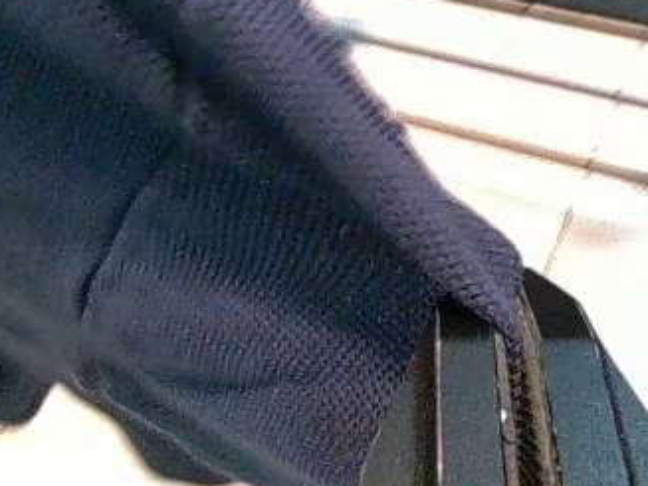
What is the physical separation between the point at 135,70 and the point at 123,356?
0.053 meters

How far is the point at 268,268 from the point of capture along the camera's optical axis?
119 mm

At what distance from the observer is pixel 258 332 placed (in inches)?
4.92

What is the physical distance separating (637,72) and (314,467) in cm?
101.7

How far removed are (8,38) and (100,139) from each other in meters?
0.020

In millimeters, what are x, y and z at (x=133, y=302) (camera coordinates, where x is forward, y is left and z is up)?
(138, 31, -10)

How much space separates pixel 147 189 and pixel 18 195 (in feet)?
0.094

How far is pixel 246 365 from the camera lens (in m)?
0.129

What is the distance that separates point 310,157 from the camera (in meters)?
0.098

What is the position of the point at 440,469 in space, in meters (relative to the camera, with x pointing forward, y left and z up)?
(0.076, -0.011, -0.021)

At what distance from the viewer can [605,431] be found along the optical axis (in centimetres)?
7.4

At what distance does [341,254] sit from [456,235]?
0.022 meters

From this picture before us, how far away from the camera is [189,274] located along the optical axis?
130 mm

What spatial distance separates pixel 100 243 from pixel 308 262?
4.4 cm

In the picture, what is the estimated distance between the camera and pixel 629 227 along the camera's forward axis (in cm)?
93.5

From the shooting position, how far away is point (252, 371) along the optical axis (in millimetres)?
129

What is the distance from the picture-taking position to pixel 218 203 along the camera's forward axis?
0.393ft

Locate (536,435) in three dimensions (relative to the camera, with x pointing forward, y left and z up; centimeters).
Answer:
(7.8, -2.1, -1.9)

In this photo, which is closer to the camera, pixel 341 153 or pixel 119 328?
pixel 341 153
